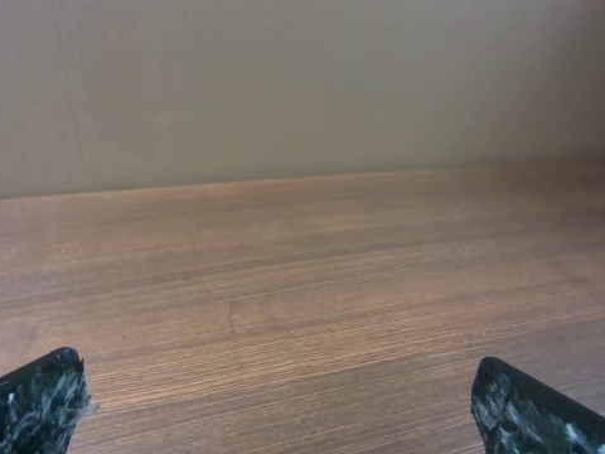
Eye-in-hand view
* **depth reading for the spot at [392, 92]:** 25.8 inches
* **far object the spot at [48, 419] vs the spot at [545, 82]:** the spot at [545, 82]
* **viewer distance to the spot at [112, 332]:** 13.2 inches
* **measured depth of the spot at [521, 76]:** 28.2 inches
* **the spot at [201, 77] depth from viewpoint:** 21.7 inches
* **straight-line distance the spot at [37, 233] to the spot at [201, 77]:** 11.3 inches
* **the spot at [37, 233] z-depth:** 18.1 inches
